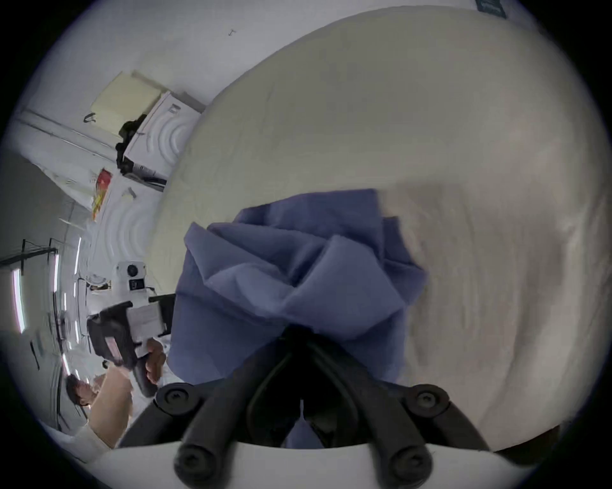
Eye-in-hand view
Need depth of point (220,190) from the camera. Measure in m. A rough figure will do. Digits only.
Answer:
0.26
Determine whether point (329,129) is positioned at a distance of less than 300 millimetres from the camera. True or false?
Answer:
true
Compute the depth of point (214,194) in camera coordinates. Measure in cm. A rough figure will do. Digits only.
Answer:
27
